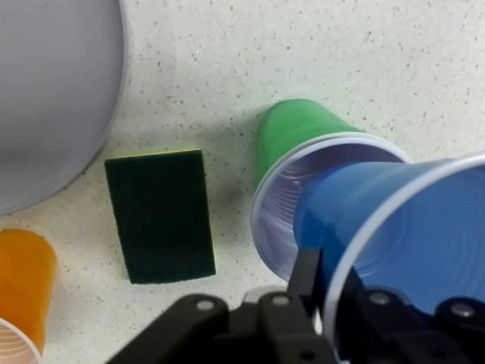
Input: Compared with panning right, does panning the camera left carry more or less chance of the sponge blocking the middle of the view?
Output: more
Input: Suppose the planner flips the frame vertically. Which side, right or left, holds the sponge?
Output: left
